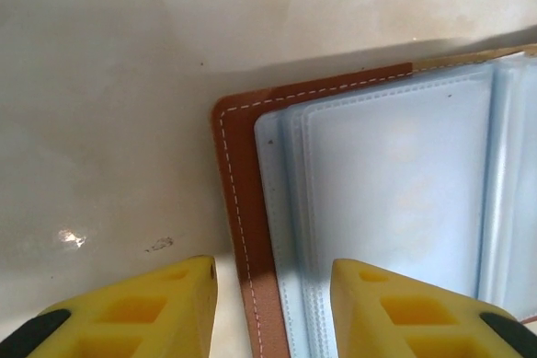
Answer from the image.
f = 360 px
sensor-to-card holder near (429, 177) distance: 9.8 centimeters
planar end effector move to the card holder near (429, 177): right: 4.2 centimeters, up: 2.0 centimeters
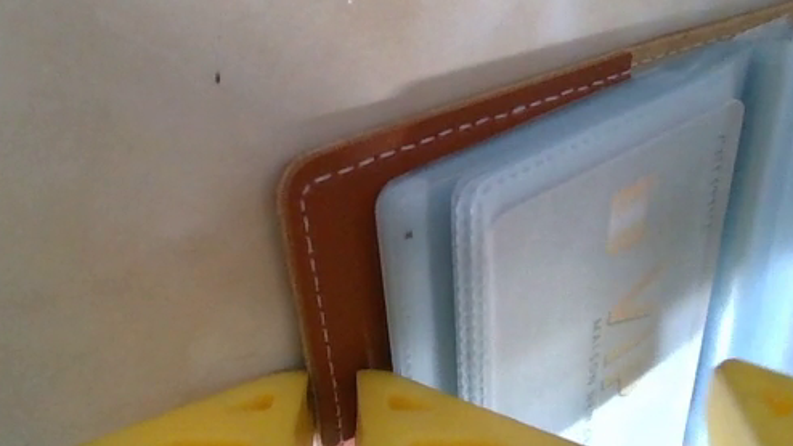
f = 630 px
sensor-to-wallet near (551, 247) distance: 8.6 centimeters
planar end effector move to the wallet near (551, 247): right: 3.0 centimeters, up: 2.4 centimeters
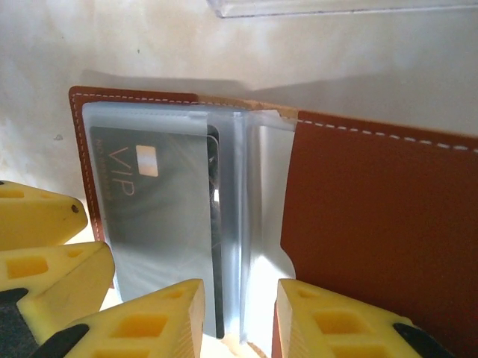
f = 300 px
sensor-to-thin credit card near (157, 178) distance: 10.7 centimeters
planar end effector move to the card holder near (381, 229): right: 3.7 centimeters, up: 2.8 centimeters
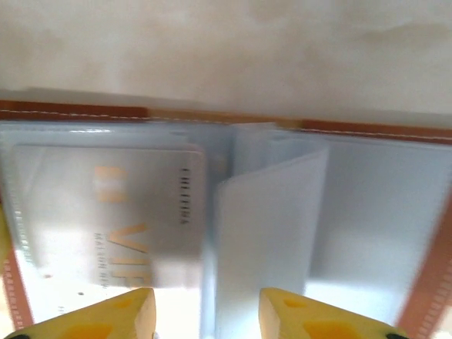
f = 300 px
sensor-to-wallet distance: 9.0 centimeters
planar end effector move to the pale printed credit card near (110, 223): left: 2.9 centimeters, up: 2.3 centimeters
